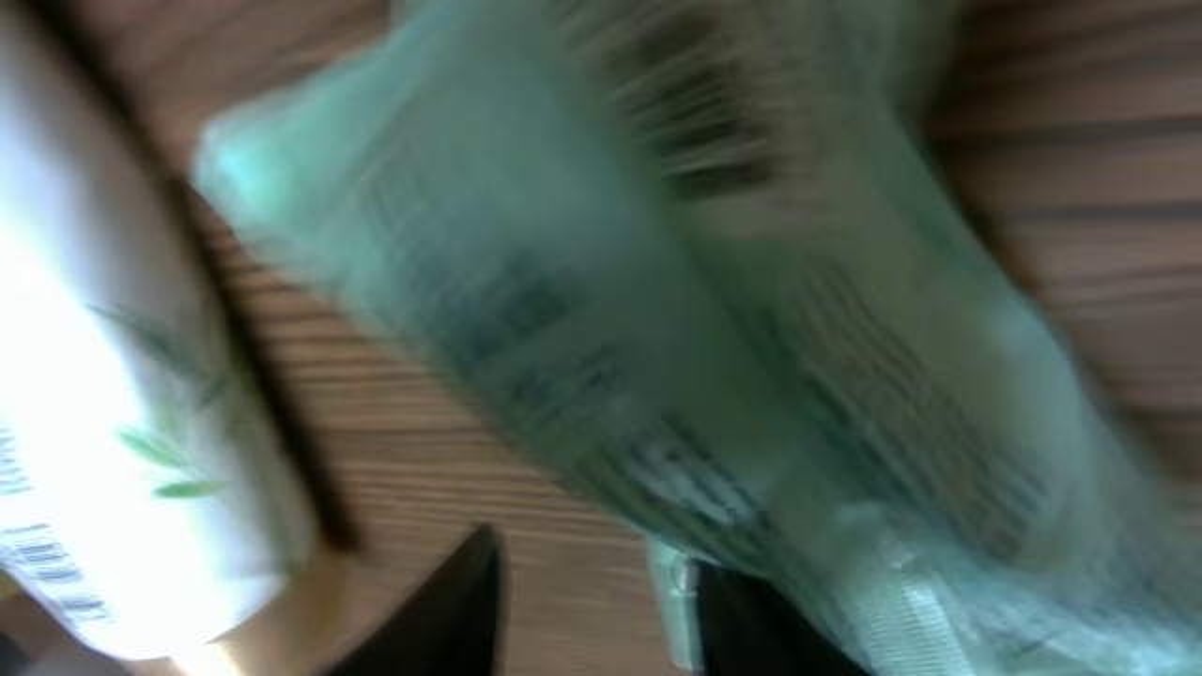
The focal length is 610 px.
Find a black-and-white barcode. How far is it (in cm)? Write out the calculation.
Location: (652, 44)
Endpoints: (623, 116), (732, 38)
Apparent size = √((732 - 623)² + (116 - 38)²) = 134 px
Real size ≈ 1.7 cm
Depth = focal length × real size / apparent size = 610 × 1.7 / 134 = 7.7 cm
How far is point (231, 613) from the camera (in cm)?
13.0
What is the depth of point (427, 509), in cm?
14.9
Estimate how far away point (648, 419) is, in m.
0.102
